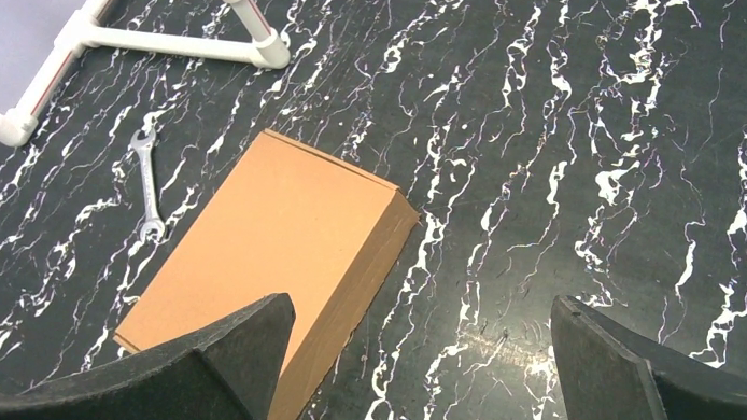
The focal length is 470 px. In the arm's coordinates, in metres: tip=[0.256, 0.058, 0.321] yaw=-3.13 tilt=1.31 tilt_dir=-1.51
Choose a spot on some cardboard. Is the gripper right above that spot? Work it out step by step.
Cardboard: at (302, 225)
Going straight down, the gripper lands at: (496, 406)
Error right in the picture ~ -0.174 m
Error up in the picture ~ 0.168 m
Picture right, in the arm's axes = (cos(yaw), sin(yaw)) = (cos(-3.13), sin(-3.13)) = (-1.000, -0.012)
Picture up, in the arm's axes = (-sin(yaw), cos(yaw)) = (0.012, -1.000)
Move = error right * picture right + error up * picture up = -0.174 * (-1.000, -0.012) + 0.168 * (0.012, -1.000) = (0.176, -0.166) m
New position = tip + move = (0.256, 0.058) + (0.176, -0.166) = (0.432, -0.108) m
Distance to move = sqrt(0.176**2 + (-0.166)**2) = 0.242 m
Lined up (within 0.02 m)? 0.242 >= 0.02, so no
